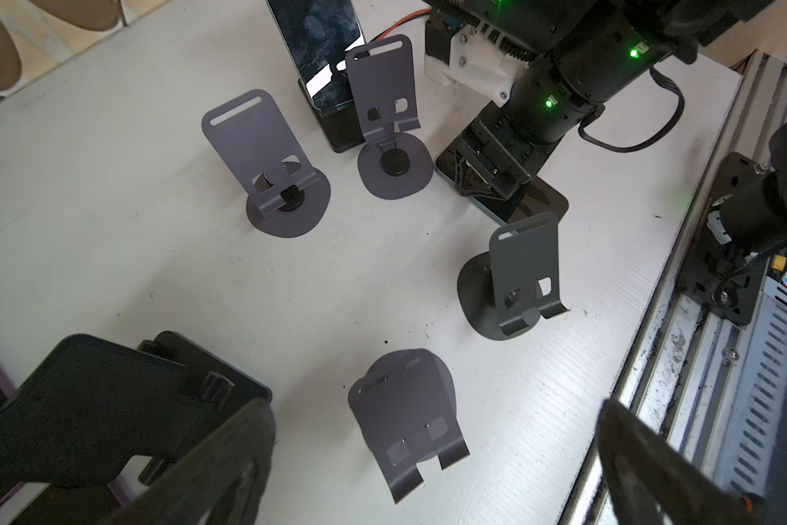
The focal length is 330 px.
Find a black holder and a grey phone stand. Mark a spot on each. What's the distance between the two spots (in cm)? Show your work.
Black holder: pixel (109, 402), depth ≈ 18.9 cm
Grey phone stand: pixel (403, 400), depth ≈ 20.8 cm
Offset across the image ≈ 17.0 cm
Depth offset = 20.8 - 18.9 = 1.9 cm
Total distance = sqrt(offset across the image^2 + depth offset^2) = sqrt(17.0^2 + 1.9^2) = 17.1 cm
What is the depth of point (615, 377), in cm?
29.8
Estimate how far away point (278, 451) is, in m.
0.26
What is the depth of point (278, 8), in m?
0.28
